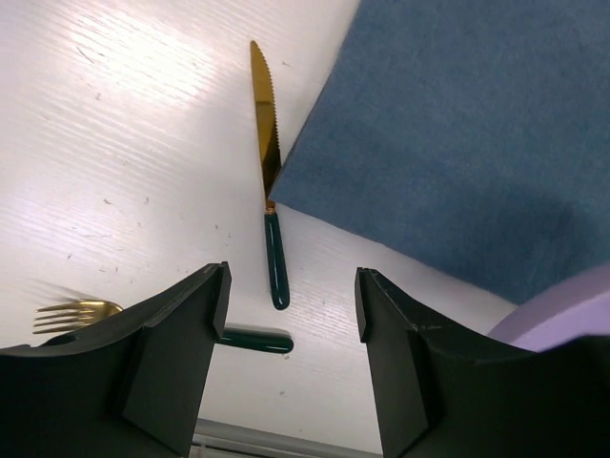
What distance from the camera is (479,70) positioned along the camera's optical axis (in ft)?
0.904

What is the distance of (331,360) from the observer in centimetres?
33.9

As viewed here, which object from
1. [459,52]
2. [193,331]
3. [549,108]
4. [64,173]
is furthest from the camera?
[549,108]

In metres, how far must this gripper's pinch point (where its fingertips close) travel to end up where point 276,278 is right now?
0.147

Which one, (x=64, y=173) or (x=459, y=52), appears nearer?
(x=64, y=173)

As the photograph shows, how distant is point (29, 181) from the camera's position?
0.797 ft

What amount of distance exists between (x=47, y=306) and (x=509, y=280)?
15.22 inches

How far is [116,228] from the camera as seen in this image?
264 millimetres

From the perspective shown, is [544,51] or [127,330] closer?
[127,330]

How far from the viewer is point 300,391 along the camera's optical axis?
34.4 centimetres

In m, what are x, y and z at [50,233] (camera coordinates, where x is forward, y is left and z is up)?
(0.255, 0.175, -0.001)

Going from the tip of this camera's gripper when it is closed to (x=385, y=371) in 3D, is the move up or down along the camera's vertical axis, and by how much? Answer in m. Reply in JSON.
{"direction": "down", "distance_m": 0.022}

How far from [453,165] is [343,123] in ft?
0.319

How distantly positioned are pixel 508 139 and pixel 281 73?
188 mm

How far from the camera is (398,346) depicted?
8.9 cm

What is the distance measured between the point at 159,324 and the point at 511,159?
30.9cm

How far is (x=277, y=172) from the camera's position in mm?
275

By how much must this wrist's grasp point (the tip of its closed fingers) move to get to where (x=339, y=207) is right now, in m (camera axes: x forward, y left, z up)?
(0.138, -0.033, 0.036)

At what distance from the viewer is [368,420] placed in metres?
0.373

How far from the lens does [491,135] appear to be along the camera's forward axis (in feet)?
0.966

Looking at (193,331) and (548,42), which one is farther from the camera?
(548,42)

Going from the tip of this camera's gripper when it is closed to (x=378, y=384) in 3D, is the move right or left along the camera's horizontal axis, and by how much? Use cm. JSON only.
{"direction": "right", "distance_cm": 2.9}

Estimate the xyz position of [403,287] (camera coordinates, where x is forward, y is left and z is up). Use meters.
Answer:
(0.330, -0.087, -0.049)

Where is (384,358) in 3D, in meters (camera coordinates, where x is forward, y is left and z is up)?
(0.105, -0.022, -0.035)

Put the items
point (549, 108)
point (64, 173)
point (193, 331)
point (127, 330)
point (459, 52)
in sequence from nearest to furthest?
point (127, 330) < point (193, 331) < point (64, 173) < point (459, 52) < point (549, 108)

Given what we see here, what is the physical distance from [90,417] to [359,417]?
1.162ft

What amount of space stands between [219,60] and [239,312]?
18.8 cm
